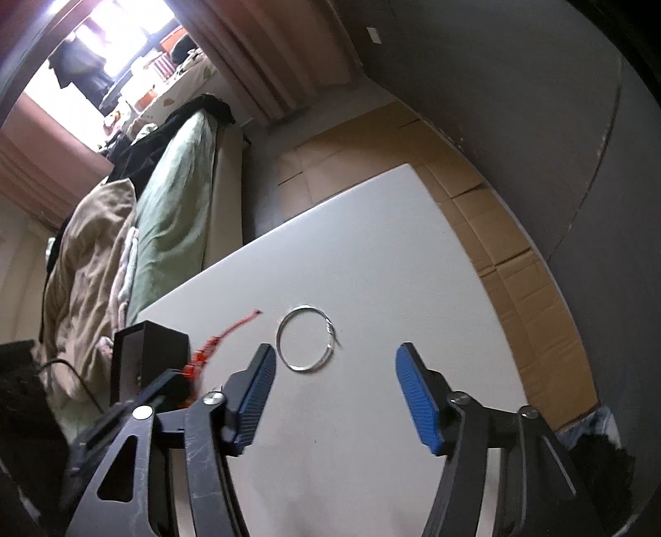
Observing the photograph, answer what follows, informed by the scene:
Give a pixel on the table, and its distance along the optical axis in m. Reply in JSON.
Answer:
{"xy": [372, 256], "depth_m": 0.193}

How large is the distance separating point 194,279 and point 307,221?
16.4cm

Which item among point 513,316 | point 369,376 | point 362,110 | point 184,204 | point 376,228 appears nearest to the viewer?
point 369,376

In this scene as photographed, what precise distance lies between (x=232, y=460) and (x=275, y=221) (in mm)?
871

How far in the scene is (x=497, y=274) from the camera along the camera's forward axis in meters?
0.54

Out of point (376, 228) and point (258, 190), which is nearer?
point (376, 228)

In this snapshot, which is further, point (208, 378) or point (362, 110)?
point (362, 110)

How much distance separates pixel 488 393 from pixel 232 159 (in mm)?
1179

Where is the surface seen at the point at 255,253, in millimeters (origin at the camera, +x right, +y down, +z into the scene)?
(-80, -31, 251)

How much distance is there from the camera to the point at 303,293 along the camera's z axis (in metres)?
0.21

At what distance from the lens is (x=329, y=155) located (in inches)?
38.12

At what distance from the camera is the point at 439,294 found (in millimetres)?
160

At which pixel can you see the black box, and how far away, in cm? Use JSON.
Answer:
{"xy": [145, 359], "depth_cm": 18.7}

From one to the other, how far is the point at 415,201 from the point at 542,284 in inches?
21.14

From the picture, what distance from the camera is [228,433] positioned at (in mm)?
64

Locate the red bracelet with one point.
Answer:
(215,345)

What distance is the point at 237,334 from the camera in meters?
0.22

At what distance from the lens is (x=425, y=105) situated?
0.76 metres

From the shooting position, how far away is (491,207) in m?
0.60

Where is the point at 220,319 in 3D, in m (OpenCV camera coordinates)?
(-0.114, 0.035, 0.239)
